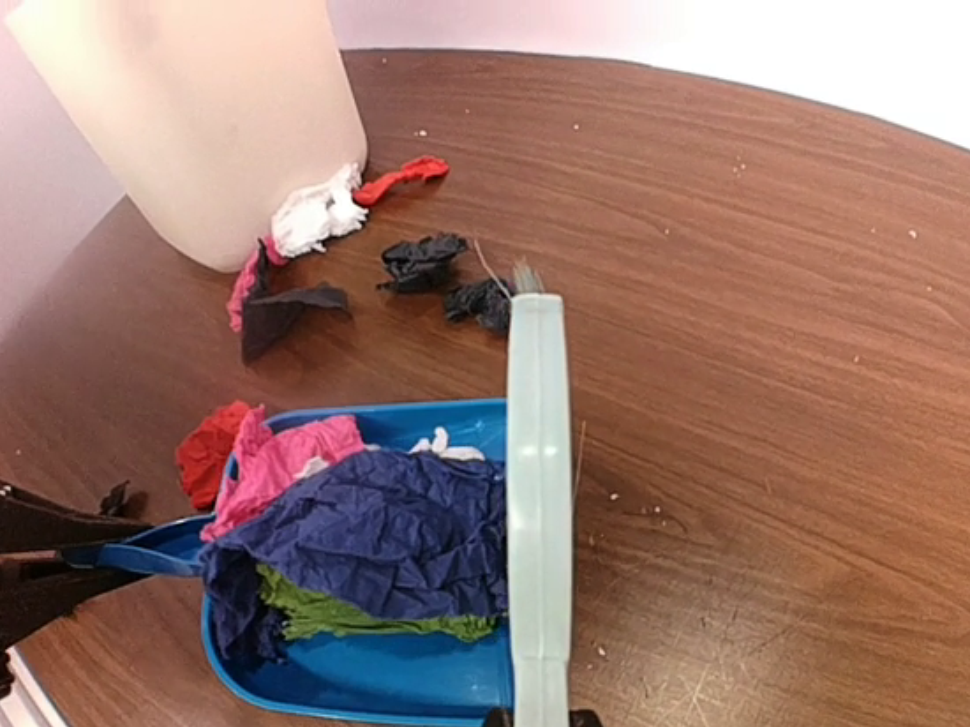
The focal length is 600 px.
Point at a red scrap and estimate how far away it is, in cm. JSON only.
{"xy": [425, 168], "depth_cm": 44.4}
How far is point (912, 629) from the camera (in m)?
0.23
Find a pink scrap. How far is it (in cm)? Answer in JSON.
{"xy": [272, 459], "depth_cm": 19.3}
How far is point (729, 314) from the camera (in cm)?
33.5
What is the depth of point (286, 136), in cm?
37.5
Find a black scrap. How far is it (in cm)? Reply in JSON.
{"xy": [418, 265], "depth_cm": 35.2}
